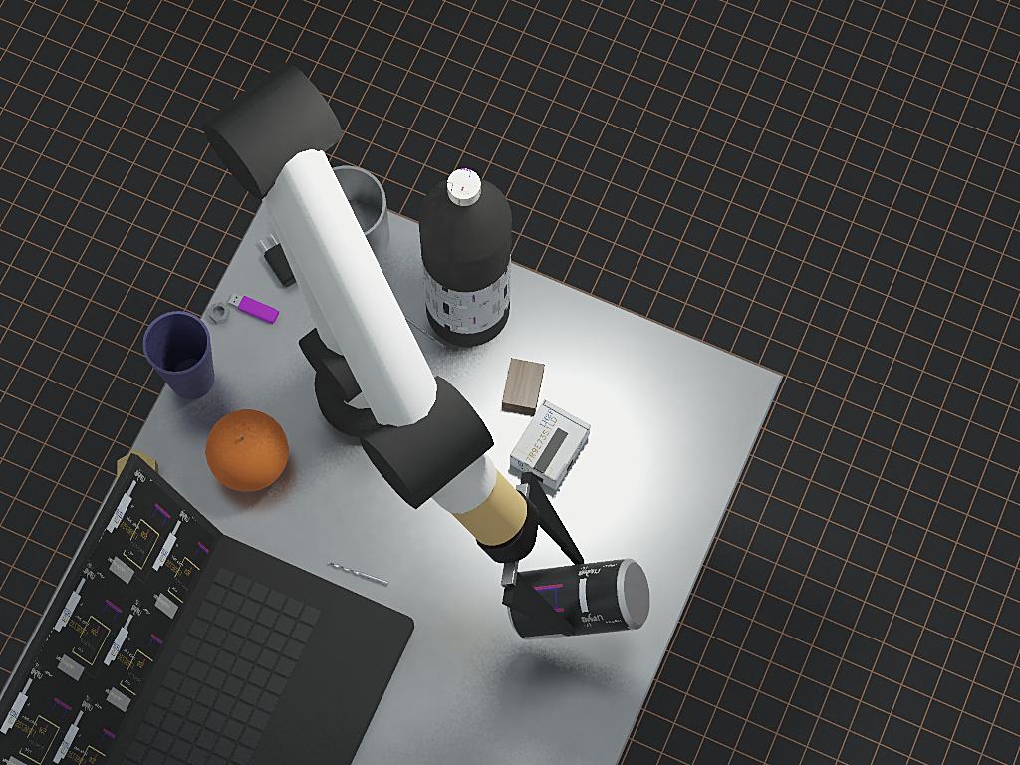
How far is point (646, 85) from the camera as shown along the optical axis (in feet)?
9.634

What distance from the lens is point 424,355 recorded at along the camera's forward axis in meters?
2.108

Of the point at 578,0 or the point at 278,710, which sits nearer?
the point at 278,710

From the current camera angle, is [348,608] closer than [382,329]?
No

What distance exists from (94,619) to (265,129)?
53.4cm

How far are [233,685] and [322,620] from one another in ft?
0.352

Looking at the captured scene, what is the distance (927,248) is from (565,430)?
0.999 meters

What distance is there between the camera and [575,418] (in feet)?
6.731

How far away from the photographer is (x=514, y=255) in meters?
2.848

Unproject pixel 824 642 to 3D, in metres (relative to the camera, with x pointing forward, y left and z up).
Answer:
(2.671, -0.416, -0.344)

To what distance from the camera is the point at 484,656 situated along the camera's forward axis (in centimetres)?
200.5

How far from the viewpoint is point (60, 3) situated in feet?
9.752

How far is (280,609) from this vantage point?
2006mm

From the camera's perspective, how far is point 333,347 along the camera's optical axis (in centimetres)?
190.7

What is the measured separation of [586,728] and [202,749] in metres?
0.374

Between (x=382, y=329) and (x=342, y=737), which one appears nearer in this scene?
(x=382, y=329)

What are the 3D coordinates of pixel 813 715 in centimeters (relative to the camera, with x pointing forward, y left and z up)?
(264.0, -39.6, -43.5)

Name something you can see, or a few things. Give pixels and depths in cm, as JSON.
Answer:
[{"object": "can", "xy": [588, 598], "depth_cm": 186.1}, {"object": "nut", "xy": [215, 309], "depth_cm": 211.8}]
